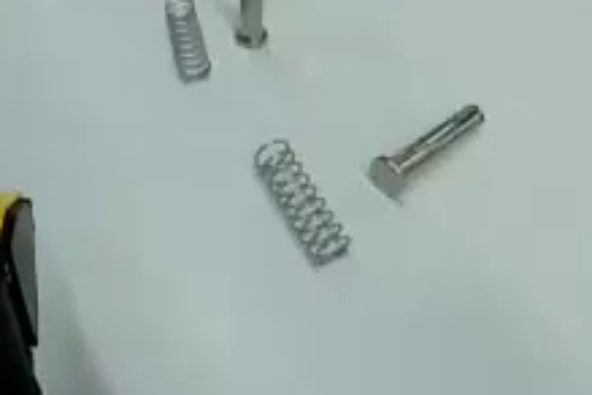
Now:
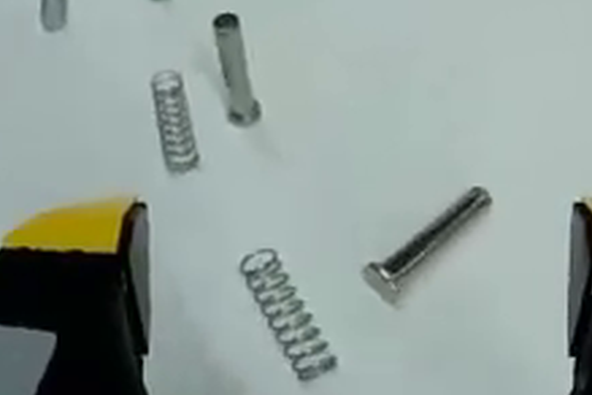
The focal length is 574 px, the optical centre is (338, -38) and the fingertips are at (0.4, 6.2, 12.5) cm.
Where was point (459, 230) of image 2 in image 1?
[458, 139]
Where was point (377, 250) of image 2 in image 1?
[383, 148]
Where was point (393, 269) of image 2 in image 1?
[400, 163]
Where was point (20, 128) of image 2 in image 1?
[26, 43]
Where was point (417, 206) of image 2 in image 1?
[413, 120]
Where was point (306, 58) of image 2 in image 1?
out of view
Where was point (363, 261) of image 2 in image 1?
[372, 156]
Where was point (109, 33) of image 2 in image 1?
out of view
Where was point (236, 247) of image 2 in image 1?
[251, 140]
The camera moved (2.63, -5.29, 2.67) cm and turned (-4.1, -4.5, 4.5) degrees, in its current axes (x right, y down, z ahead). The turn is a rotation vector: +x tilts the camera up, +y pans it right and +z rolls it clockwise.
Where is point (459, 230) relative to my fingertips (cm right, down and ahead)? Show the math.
Match in image 1: (458, 139)
Lens distortion: too large to triangulate
Depth by eye ≈ 20.7 cm
Right of the camera ≈ 4.8 cm
Down from the camera ≈ 10.7 cm
From the fingertips = (right, down, depth) − fingertips = (4.8, 10.7, 20.7) − (0.4, 6.2, 12.5) = (4.4, 4.5, 8.2) cm
Is that point where the fingertips would close? no
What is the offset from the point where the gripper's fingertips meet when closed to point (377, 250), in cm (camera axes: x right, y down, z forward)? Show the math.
Match in image 1: (383, 148)
Lens distortion: too large to triangulate
Depth by eye ≈ 20.5 cm
Right of the camera ≈ 1.5 cm
Down from the camera ≈ 11.3 cm
From the fingertips = (right, down, depth) − fingertips = (1.5, 11.3, 20.5) − (0.4, 6.2, 12.5) = (1.1, 5.1, 8.0) cm
Is that point where the fingertips would close? no
